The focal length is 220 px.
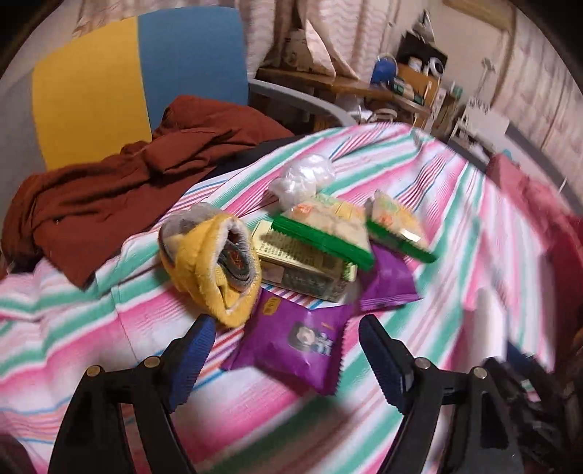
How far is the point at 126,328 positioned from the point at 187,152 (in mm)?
171

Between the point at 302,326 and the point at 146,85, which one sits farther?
the point at 146,85

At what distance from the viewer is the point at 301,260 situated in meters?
0.14

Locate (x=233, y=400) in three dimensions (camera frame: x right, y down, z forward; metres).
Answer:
(-0.031, 0.083, 0.107)

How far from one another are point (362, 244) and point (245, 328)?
0.280 ft

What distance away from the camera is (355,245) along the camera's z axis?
0.12m

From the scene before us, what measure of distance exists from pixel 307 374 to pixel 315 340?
19 millimetres

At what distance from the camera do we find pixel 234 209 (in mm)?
195

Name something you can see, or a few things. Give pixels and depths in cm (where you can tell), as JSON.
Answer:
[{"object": "rust-brown cloth", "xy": [109, 190], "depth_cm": 15.7}, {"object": "yellow slipper", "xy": [213, 263], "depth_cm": 10.5}, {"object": "cluttered wooden desk", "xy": [364, 88], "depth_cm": 73.1}, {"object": "crumpled clear bag", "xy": [302, 181]}, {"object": "pink cloth", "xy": [528, 190]}, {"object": "striped sheet", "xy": [456, 233], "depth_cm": 22.4}]

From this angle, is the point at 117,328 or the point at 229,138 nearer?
the point at 117,328

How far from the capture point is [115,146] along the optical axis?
0.47 m

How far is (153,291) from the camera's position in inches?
5.43

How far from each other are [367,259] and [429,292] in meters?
0.10

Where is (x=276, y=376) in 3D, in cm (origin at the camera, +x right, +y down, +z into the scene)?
(-0.6, 7.3, 12.0)

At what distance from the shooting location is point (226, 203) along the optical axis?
0.20 metres

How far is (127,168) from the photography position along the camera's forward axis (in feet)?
0.58

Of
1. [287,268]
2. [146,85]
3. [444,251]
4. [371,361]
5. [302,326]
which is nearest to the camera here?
[371,361]

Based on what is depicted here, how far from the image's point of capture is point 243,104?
0.68 meters
